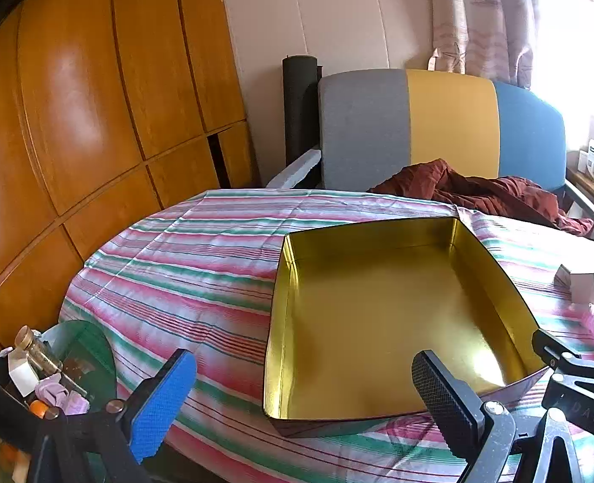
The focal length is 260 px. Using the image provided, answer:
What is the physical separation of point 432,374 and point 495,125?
110.1 cm

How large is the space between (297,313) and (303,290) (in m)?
0.040

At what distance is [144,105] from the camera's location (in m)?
0.748

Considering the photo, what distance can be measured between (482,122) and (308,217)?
33.32 inches

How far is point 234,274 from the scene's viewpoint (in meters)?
0.414

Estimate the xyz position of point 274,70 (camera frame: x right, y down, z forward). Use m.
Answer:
(-0.127, -0.941, 1.198)

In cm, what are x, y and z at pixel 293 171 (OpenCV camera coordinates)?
(-1.2, -24.1, 87.3)

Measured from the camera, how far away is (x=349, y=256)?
395mm

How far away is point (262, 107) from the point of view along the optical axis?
52.66 inches

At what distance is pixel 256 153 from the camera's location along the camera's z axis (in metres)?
1.510

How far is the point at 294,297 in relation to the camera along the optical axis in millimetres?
341

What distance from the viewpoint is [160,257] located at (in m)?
0.514

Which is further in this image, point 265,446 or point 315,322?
point 315,322

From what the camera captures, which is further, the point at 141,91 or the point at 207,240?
the point at 141,91

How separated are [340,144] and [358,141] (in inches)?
3.22

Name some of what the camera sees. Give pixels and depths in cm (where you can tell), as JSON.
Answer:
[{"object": "striped tablecloth", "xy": [195, 266], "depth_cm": 45.7}, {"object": "glass side table", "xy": [77, 355]}, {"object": "open gold tin box", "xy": [373, 316], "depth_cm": 29.0}]

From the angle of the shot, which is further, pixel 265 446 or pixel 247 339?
pixel 247 339

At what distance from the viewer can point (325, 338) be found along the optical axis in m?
0.276
